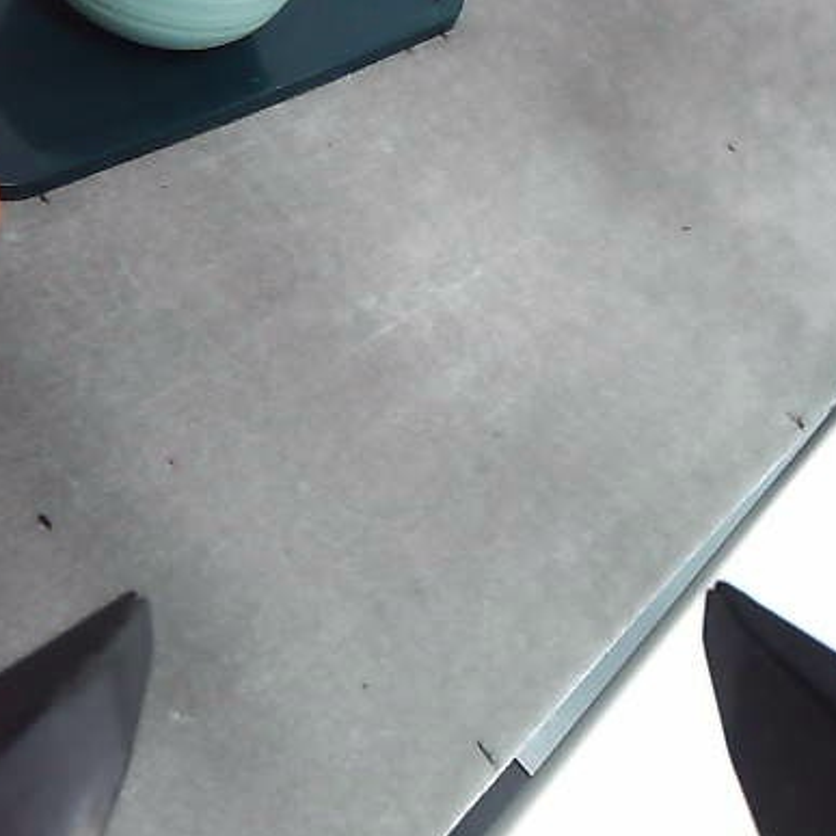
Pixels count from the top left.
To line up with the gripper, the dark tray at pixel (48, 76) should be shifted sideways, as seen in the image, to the right.
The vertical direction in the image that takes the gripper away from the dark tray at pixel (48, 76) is down.
